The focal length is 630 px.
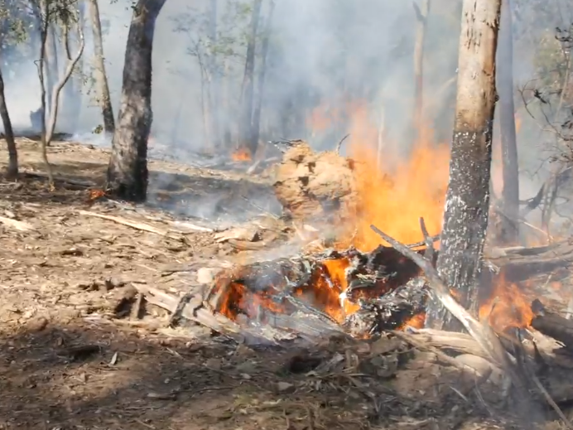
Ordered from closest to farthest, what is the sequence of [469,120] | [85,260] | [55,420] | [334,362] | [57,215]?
[55,420] < [334,362] < [469,120] < [85,260] < [57,215]

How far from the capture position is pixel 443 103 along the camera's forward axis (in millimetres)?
25534

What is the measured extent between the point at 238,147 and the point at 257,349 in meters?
20.8

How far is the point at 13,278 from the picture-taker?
627 cm

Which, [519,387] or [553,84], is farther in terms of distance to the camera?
[553,84]

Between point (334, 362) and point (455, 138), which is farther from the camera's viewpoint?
point (455, 138)

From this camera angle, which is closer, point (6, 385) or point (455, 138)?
point (6, 385)

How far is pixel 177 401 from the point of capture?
13.5 feet

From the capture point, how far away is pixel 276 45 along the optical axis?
32699 millimetres

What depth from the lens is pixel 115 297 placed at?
5954mm

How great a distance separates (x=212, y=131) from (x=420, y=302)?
90.8ft

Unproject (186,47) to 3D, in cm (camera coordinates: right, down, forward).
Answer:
(-610, -1022, 3847)

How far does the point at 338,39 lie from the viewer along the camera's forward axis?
1276 inches

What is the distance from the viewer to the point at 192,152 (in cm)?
2327

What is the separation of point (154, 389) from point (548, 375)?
2.70m

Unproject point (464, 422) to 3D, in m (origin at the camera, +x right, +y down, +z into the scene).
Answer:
(1.11, 1.30, 3.92)

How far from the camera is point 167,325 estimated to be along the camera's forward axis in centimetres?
545

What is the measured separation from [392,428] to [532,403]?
3.16ft

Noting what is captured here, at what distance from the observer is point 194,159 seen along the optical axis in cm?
2044

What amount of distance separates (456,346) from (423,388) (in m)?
0.58

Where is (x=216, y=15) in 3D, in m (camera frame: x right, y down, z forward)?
(-4.06, -11.58, 36.50)

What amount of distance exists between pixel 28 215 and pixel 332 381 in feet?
19.7

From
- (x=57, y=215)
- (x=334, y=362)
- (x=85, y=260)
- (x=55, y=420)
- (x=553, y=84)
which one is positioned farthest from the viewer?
(x=553, y=84)
